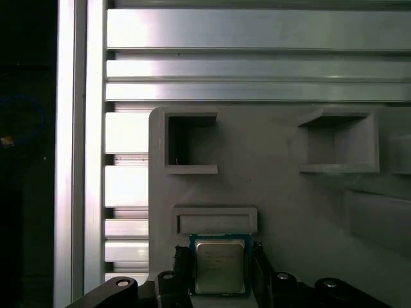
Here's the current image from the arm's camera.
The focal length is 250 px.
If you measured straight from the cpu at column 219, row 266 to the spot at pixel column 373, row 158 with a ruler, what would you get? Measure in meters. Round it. 0.11
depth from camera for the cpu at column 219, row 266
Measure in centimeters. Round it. 15
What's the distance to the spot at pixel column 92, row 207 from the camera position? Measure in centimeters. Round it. 19
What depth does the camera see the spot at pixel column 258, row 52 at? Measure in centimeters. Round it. 19
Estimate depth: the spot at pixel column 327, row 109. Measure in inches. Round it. 6
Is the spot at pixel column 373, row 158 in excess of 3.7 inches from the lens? yes
